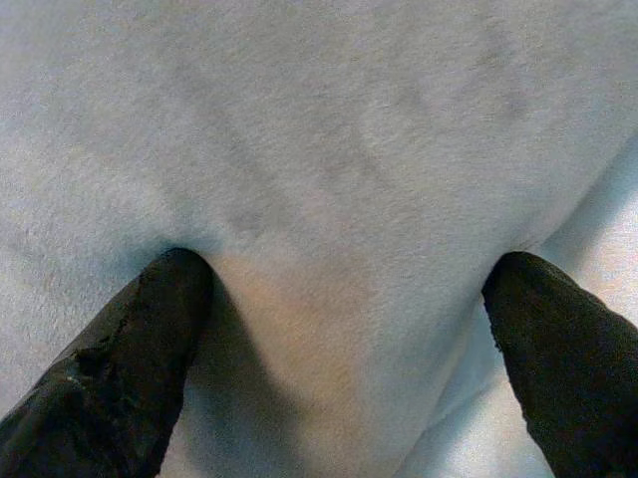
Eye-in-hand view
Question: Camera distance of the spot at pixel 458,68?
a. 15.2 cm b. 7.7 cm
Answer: b. 7.7 cm

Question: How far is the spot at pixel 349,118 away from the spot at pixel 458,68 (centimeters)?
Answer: 2.3 cm

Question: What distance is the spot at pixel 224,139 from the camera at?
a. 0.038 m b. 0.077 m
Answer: b. 0.077 m

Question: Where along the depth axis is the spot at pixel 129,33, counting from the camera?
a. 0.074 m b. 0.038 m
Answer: a. 0.074 m

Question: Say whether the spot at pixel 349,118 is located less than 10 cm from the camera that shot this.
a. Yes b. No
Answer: a. Yes

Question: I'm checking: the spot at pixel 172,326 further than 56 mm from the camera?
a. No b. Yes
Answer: b. Yes

